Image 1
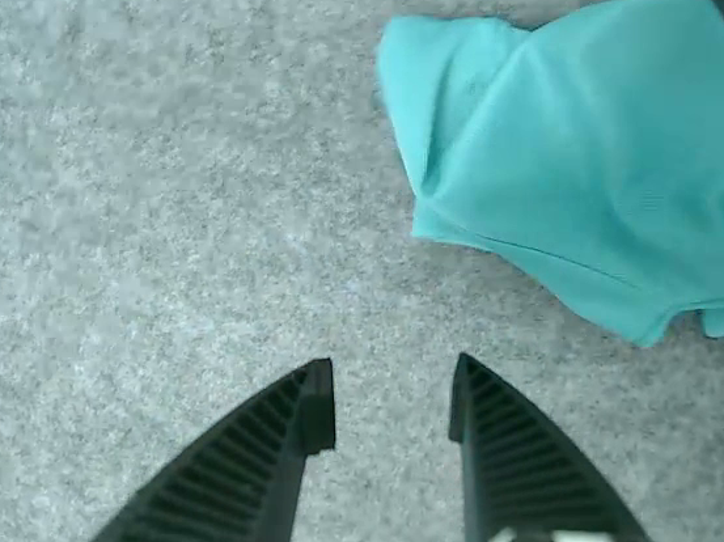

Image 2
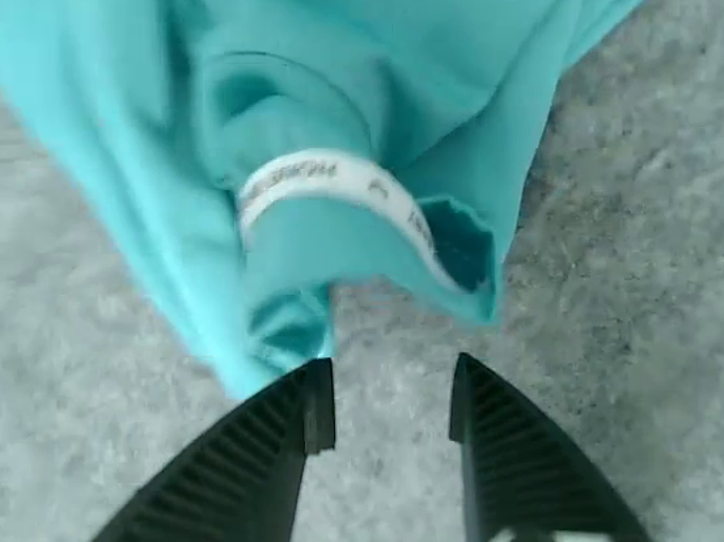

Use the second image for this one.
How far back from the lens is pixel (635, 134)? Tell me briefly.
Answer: The z-distance from the camera to pixel (635, 134) is 0.172 meters.
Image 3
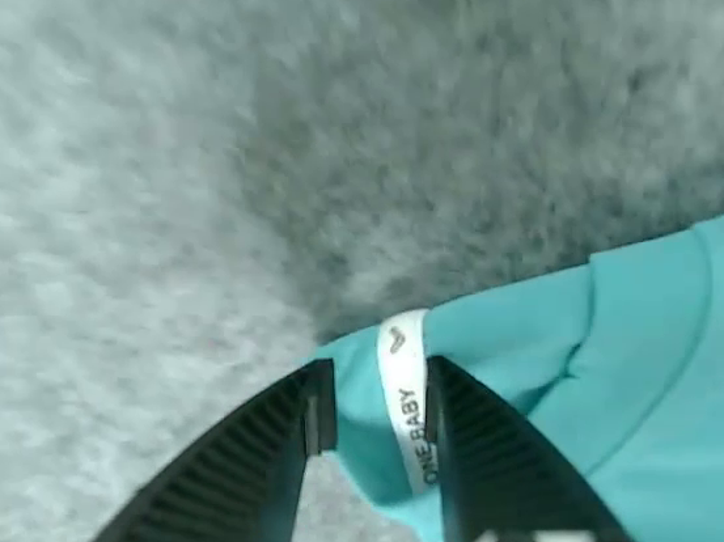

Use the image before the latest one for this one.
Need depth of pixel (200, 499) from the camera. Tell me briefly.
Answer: Pixel (200, 499) has a depth from the camera of 0.089 meters.
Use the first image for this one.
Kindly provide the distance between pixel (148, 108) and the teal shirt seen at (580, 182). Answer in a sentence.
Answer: Between pixel (148, 108) and the teal shirt seen at (580, 182), the distance is 0.163 meters.
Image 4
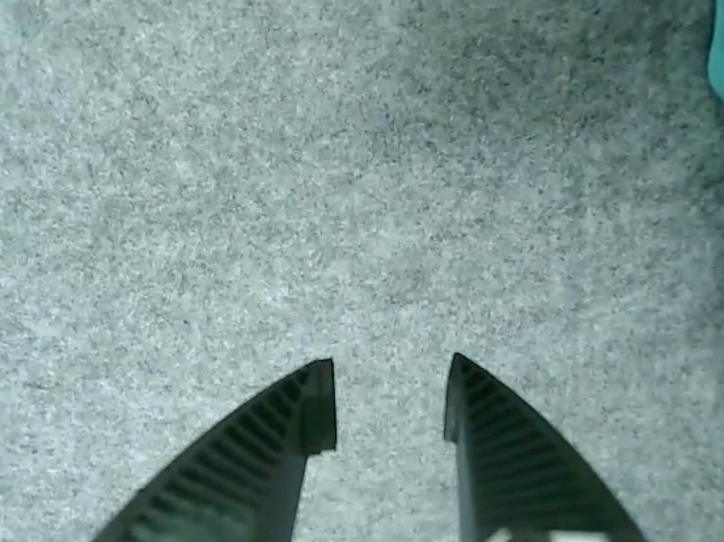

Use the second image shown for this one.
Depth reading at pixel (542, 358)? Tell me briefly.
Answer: Pixel (542, 358) appears at a camera distance of 0.195 meters.
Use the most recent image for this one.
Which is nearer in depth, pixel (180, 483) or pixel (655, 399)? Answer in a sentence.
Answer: For pixel (180, 483) versus pixel (655, 399), closer to the camera is pixel (180, 483).
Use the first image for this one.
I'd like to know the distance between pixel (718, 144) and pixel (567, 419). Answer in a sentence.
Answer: In the real scene, pixel (718, 144) and pixel (567, 419) are separated by 0.112 meters, point to point.
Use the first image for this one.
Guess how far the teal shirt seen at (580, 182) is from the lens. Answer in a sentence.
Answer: Seen from the camera, the teal shirt seen at (580, 182) lies at a depth of 0.179 meters.
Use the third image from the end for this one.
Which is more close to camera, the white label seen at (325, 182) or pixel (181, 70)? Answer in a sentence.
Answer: When the white label seen at (325, 182) and pixel (181, 70) are compared by distance to the camera, the closer is the white label seen at (325, 182).
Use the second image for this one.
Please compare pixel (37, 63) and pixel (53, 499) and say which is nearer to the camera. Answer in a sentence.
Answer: Between pixel (37, 63) and pixel (53, 499), the one closer to the camera is pixel (37, 63).
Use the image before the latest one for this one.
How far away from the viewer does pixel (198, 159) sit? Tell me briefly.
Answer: The distance between the lens and pixel (198, 159) is 0.126 meters.
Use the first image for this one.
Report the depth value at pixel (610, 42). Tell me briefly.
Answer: The camera sees pixel (610, 42) at a depth of 0.165 meters.
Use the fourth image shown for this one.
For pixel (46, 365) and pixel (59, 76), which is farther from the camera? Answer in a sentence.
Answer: Given pixel (46, 365) and pixel (59, 76), the farther one from the lens is pixel (46, 365).
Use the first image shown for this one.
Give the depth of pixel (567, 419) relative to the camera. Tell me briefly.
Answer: Measured from the camera, pixel (567, 419) is 0.226 meters away.
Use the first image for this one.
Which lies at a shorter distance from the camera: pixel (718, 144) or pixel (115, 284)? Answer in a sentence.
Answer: The nearer to the camera, of pixel (718, 144) and pixel (115, 284), is pixel (718, 144).
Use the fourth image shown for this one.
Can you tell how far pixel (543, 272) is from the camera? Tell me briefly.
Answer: Pixel (543, 272) appears at a camera distance of 0.210 meters.
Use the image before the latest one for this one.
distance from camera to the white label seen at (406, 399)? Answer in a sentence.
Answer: From the lens, the white label seen at (406, 399) is about 0.124 meters away.
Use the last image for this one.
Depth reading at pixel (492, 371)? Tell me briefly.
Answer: Looking through the camera, pixel (492, 371) is about 0.223 meters away.
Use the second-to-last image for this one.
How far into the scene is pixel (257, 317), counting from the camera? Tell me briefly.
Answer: Pixel (257, 317) sits 0.138 meters from the camera.
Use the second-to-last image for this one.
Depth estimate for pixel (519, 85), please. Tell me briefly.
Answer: The scene depth at pixel (519, 85) is 0.118 meters.
